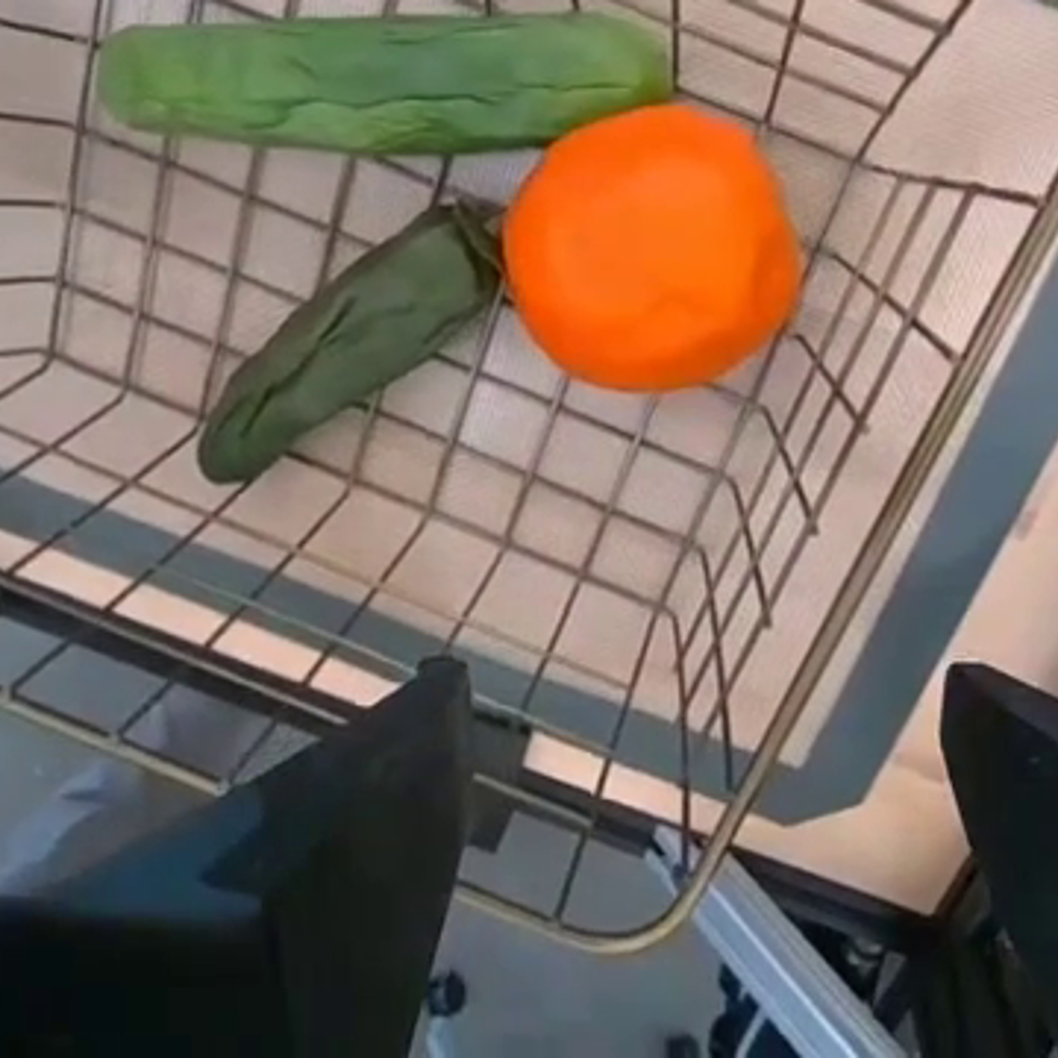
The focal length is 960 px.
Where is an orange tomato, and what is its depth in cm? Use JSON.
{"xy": [653, 242], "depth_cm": 22.2}
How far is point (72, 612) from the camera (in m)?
0.359
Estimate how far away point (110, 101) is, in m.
0.259
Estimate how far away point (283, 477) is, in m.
0.330
